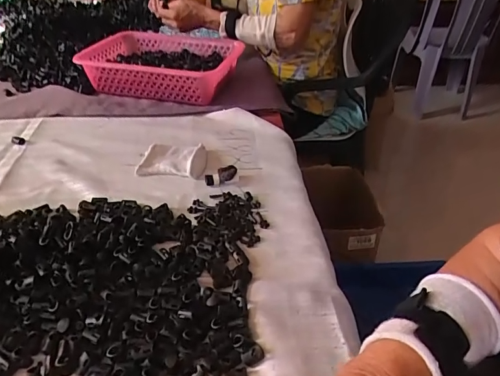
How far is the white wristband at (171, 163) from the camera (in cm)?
58.9
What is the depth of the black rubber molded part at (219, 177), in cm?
55.4
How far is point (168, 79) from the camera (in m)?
0.705
